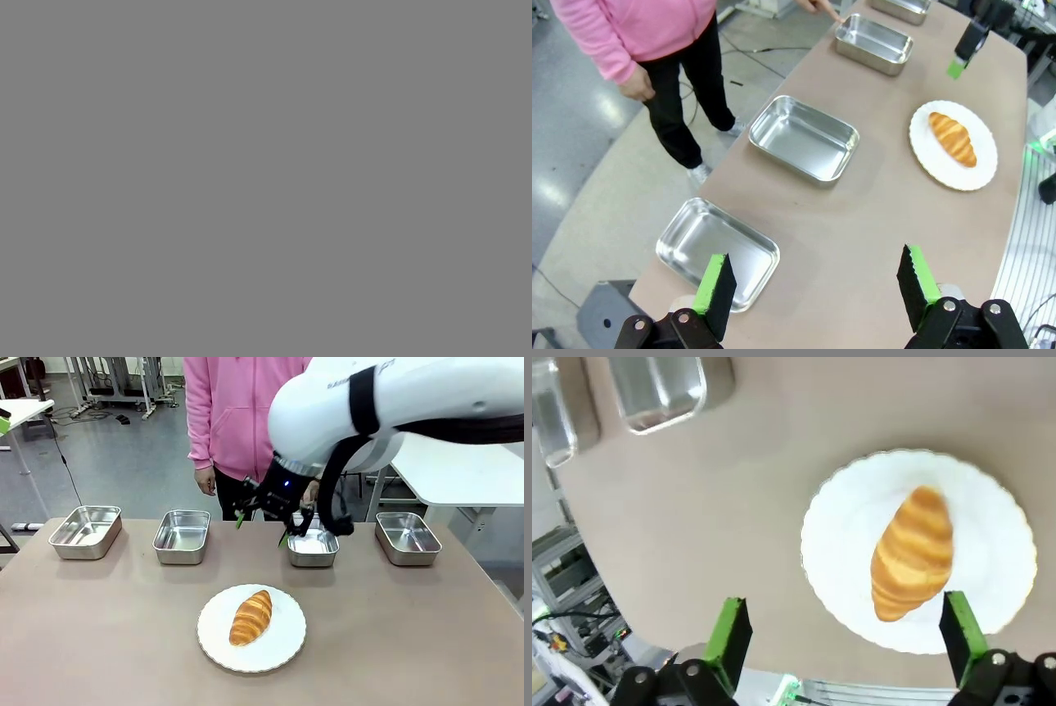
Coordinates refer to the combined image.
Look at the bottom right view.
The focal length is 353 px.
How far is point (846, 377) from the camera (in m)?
0.28
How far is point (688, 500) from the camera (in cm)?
40.6
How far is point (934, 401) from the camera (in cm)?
26.2
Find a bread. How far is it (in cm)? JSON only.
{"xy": [913, 550], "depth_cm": 27.3}
